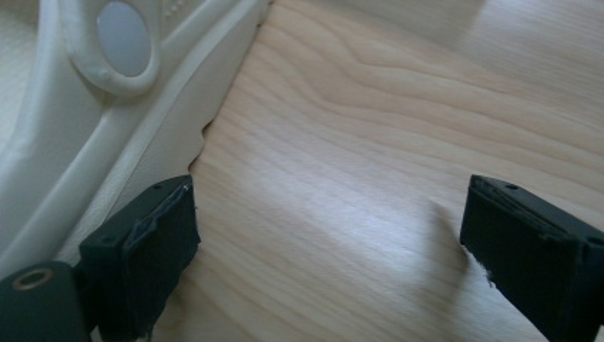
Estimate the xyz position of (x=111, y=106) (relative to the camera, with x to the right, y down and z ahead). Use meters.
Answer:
(-0.050, -0.017, 0.081)

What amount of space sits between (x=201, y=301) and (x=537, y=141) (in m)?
0.14

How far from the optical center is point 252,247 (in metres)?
0.11

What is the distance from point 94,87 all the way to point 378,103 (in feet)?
0.32

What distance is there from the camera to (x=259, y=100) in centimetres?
13.0

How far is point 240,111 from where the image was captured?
128 mm

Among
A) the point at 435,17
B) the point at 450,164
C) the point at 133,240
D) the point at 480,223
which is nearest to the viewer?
the point at 133,240

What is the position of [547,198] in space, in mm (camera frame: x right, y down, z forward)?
(88, 10, 109)

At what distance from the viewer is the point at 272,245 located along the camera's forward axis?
4.19 inches

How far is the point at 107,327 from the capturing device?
5.8 centimetres

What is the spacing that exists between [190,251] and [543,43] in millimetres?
167

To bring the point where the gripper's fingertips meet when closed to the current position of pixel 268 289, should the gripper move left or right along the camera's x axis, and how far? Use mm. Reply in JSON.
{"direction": "left", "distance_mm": 20}

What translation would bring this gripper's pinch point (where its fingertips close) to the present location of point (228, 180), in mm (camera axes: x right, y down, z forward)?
(-36, -3, 4)

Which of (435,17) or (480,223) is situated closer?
(480,223)

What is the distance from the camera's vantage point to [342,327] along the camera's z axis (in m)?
0.10

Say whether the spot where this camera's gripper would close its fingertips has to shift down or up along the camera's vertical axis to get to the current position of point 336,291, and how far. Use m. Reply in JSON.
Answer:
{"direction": "down", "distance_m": 0.033}

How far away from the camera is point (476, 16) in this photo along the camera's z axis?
144 mm

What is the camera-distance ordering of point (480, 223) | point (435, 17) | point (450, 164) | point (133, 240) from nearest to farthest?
point (133, 240), point (480, 223), point (450, 164), point (435, 17)

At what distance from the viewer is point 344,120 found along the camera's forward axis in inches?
4.92

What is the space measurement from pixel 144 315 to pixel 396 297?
0.240 feet

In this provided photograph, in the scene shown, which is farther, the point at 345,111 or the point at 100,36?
the point at 345,111

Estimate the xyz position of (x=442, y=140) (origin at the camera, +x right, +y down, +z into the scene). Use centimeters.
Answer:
(5.5, -1.2, 12.0)

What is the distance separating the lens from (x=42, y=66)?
7.0 centimetres

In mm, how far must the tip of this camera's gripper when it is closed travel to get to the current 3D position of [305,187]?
8

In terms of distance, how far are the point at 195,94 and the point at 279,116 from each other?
0.117ft

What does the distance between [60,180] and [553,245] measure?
10.7cm

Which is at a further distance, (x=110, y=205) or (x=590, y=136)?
(x=590, y=136)
